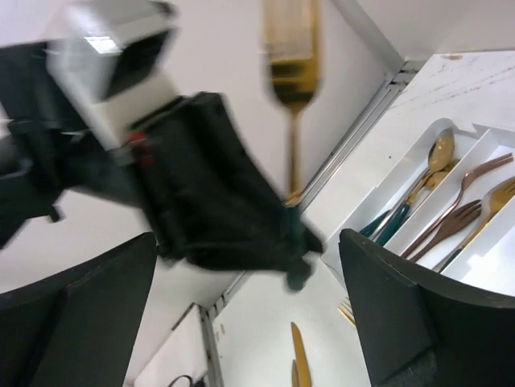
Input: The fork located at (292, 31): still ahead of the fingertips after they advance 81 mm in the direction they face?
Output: Nope
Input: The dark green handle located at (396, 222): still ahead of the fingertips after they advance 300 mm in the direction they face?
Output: Nope
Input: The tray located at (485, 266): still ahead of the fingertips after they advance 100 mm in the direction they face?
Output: Nope
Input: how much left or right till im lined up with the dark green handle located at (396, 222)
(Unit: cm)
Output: 19.1 cm to the right
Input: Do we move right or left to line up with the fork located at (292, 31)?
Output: Right
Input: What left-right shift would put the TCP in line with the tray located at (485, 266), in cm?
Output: 24.1 cm to the right
